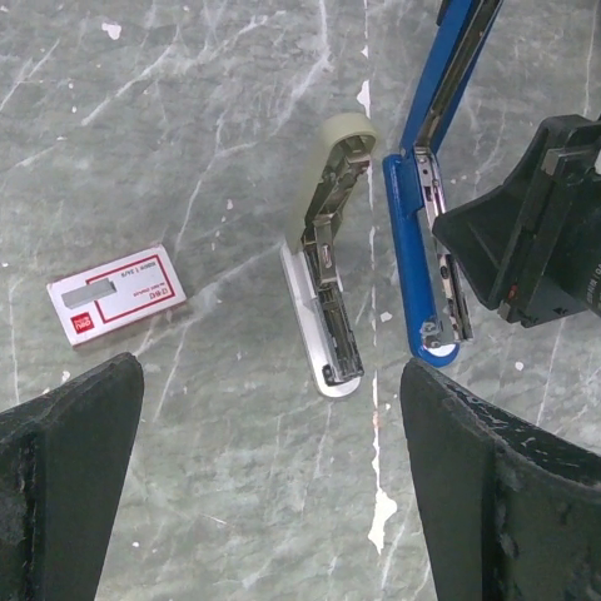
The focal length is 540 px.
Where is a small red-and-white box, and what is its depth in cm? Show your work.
Location: (107, 297)
Edges: (57, 316), (174, 270)
Size in the image = √((174 − 57)² + (316 − 270)²) = 126 px
True size ≈ 6.8 cm
Distance from the camera = focal length × true size ÷ size in the image = 540 × 6.8 ÷ 126 = 29.1 cm
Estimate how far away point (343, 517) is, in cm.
33.9
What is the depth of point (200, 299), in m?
0.336
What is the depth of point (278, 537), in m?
0.325
